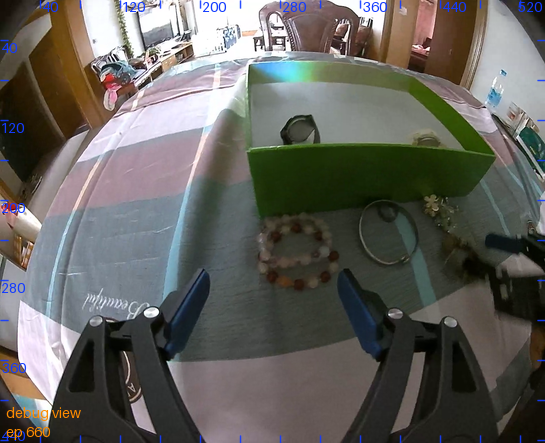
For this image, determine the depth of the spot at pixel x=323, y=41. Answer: Roughly 67.1 centimetres from the viewpoint.
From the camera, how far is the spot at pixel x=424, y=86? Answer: 21.4 centimetres or so.
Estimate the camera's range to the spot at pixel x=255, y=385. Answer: I'd say 10.6 centimetres.
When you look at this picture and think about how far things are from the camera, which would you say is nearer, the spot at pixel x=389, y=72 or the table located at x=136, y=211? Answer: Looks like the table located at x=136, y=211.
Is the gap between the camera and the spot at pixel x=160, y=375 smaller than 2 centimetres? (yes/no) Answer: No
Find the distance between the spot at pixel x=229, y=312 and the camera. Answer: The depth is 13.5 centimetres.
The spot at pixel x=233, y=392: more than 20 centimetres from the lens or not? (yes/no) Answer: No
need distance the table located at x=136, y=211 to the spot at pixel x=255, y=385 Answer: It comes to 19.7 centimetres.
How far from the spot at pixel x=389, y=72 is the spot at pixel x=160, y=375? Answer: 39.6 centimetres
